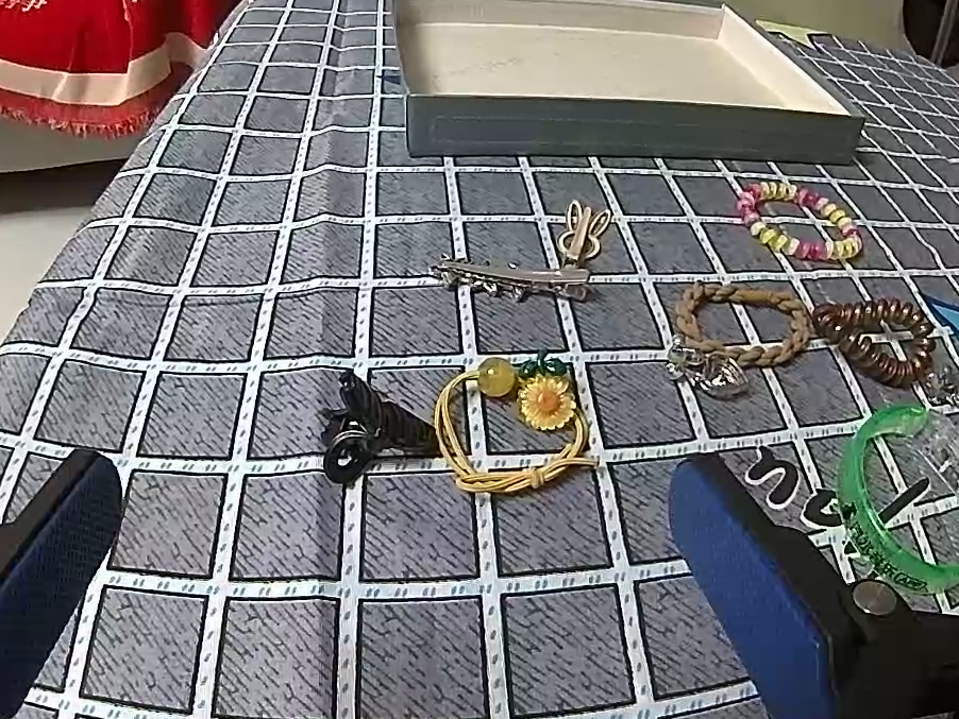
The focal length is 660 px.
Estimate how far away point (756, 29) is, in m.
0.441
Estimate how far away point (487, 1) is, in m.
0.480
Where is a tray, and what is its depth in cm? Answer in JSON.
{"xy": [505, 70], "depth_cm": 41.3}
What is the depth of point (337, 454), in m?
0.192
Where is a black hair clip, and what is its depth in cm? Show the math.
Position in the image: (370, 425)
Opposite edges: (338, 483), (394, 403)
Size in pixels = sqrt((394 - 338)**2 + (483 - 403)**2) = 98 px
Real size ~ 3.0 cm
Depth = focal length * real size / size in pixels = 660 * 3.0 / 98 = 20.2 cm
